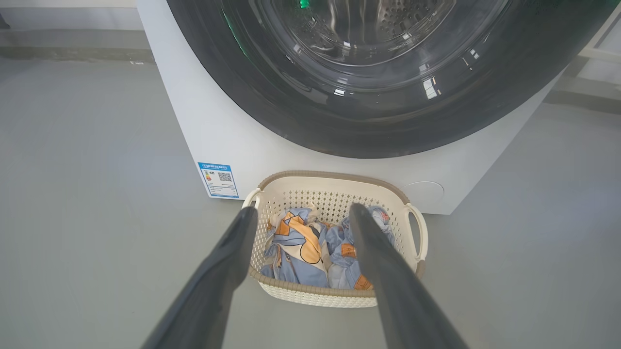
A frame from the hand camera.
Input: Work out how far the basket located at (315,293) is from the door located at (369,121).
Output: 0.246m
Input: which is deeper the basket located at (315,293) or the spot at (169,197)
Output: the spot at (169,197)
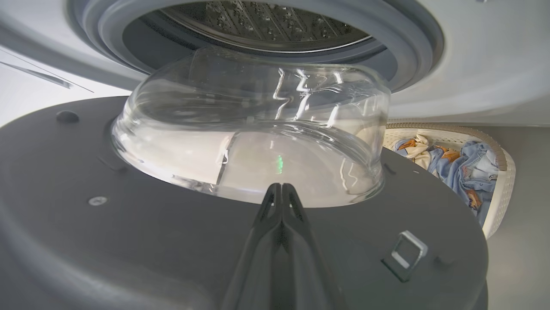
Input: Work out how far the spot at (503,289) is from the spot at (400,140).
Output: 0.345m
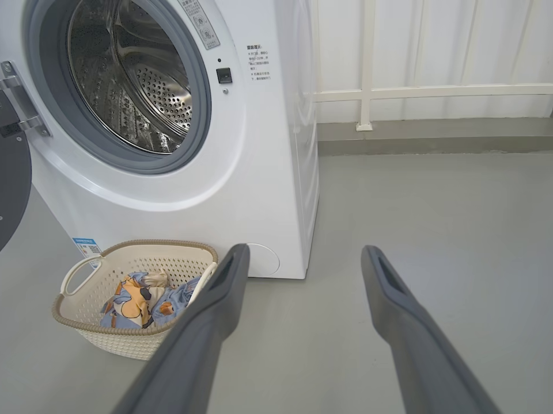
Input: Work out how far the railing located at (480,90) is from the washing machine located at (250,190).
Output: 1.066m
